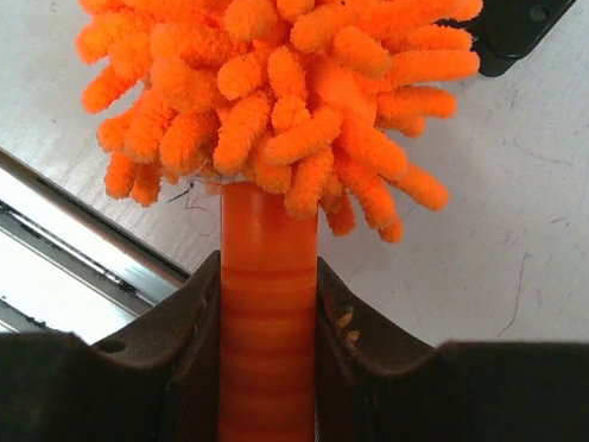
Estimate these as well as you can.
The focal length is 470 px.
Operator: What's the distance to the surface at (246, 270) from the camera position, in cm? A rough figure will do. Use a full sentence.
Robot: From the viewpoint of this photo, the surface at (246, 270) is 11 centimetres away.
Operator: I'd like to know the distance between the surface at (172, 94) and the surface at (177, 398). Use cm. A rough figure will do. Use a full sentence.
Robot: The Euclidean distance from the surface at (172, 94) to the surface at (177, 398) measures 6 centimetres.
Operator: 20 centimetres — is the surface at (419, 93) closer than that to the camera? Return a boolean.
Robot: true
